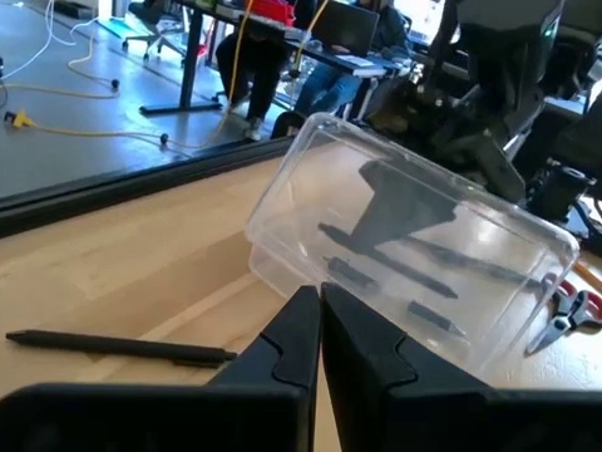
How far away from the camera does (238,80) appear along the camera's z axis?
8.799 feet

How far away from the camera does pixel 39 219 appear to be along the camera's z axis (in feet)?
1.053

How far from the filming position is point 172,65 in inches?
143.45

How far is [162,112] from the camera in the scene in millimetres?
2711

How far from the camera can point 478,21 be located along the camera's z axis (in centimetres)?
27.3

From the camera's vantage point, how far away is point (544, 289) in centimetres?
24.3

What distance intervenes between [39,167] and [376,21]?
181.8 centimetres

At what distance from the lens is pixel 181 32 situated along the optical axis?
11.365 ft

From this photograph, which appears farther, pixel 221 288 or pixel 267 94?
pixel 267 94

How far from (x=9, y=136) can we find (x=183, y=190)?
202.8 cm

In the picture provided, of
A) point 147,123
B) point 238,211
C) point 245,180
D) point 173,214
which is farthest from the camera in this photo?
point 147,123

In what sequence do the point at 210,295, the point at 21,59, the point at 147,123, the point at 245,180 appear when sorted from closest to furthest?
1. the point at 210,295
2. the point at 245,180
3. the point at 147,123
4. the point at 21,59

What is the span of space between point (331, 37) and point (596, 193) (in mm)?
1809

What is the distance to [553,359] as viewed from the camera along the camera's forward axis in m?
0.392

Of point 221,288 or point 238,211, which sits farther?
point 238,211

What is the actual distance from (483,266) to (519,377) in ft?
0.516

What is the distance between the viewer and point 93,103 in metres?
2.519

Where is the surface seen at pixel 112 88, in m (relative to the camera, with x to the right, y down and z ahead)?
(-1.351, -0.982, 2.807)

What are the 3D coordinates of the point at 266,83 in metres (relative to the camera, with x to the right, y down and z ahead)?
(-0.227, -0.916, 2.612)

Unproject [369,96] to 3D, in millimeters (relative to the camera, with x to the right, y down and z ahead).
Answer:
(364, -701, 2231)

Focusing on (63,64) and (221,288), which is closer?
(221,288)

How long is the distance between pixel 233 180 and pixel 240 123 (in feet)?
8.522

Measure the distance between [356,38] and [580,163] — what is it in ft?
5.877
